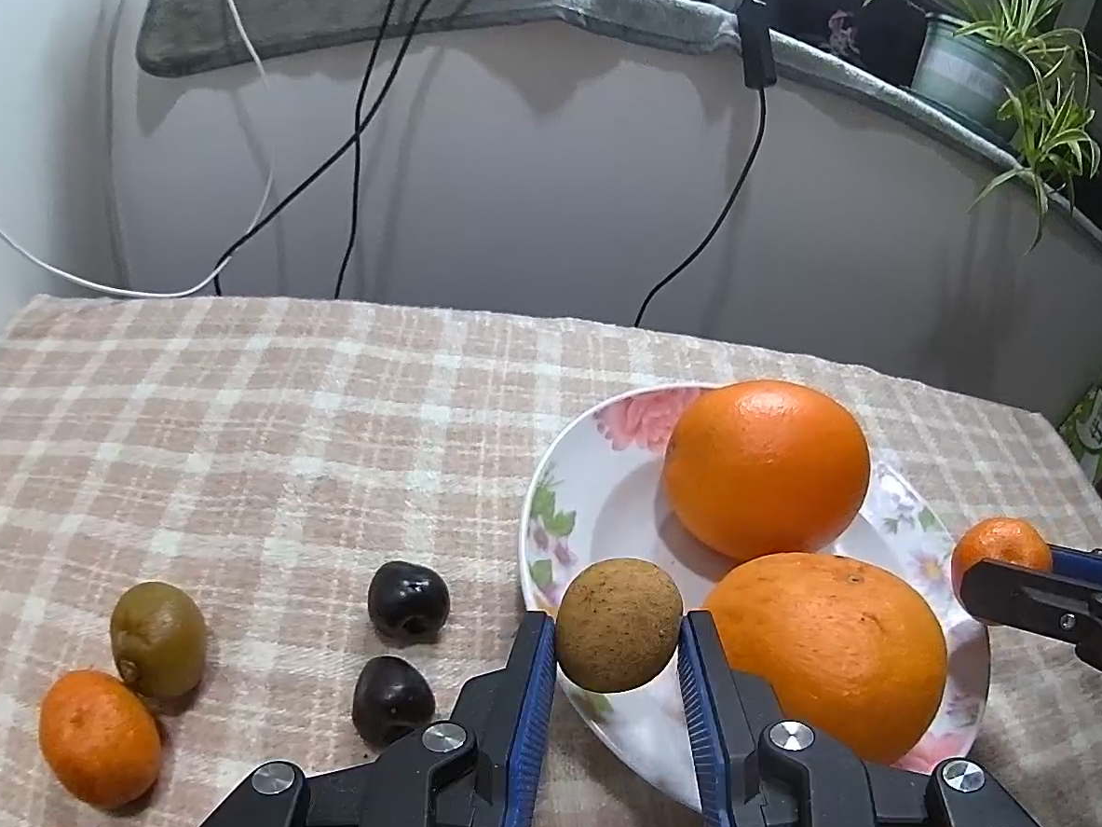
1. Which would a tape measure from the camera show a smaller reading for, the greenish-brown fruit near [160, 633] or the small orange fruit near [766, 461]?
the greenish-brown fruit
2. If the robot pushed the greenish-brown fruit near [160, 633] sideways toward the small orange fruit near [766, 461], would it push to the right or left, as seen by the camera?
right
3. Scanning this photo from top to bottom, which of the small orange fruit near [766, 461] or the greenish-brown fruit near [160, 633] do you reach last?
the greenish-brown fruit
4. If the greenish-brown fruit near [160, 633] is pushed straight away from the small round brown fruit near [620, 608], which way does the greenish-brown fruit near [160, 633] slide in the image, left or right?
left
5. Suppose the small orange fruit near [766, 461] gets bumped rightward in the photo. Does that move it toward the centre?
no
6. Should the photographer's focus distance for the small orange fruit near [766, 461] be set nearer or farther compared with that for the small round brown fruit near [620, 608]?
farther
